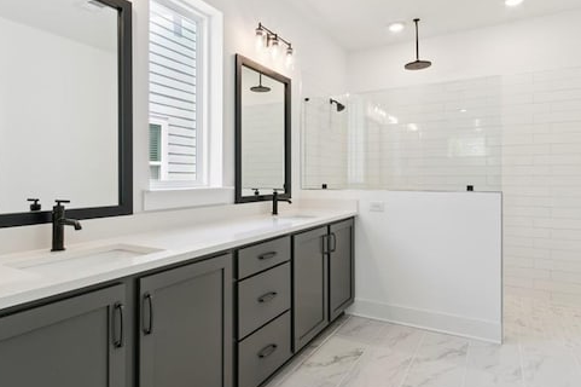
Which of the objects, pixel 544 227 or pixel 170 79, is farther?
pixel 544 227

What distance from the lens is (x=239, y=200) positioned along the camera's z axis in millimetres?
2726

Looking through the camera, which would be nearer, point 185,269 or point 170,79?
point 185,269

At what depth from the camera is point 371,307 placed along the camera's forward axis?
3.12 m

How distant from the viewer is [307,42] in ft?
11.8

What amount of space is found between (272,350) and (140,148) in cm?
128

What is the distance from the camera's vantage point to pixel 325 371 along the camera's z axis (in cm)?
225

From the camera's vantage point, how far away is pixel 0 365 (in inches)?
39.4

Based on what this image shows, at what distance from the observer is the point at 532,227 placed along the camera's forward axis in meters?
3.55

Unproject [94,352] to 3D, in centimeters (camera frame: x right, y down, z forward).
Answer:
(-60, 48, 120)

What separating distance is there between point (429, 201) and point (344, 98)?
1.29 metres

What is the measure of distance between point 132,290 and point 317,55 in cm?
311

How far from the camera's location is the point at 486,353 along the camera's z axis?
8.12ft

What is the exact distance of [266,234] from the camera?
197 cm

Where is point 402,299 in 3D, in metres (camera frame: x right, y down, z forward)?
(0.89, 0.83, 3.00)

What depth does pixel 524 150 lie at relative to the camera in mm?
3538

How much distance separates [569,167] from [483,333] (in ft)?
5.96

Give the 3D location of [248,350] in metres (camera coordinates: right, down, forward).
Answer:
(-0.20, 0.75, 1.87)

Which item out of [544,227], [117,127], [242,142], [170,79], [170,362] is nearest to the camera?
[170,362]

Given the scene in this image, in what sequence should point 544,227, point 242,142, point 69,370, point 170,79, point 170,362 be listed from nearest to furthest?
point 69,370 → point 170,362 → point 170,79 → point 242,142 → point 544,227

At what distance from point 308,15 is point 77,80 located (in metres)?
2.37

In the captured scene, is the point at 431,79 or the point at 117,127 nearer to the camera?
the point at 117,127

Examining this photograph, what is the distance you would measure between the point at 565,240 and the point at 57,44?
4.10 m
